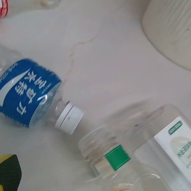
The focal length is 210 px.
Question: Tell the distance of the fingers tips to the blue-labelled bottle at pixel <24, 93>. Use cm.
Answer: 14.2 centimetres

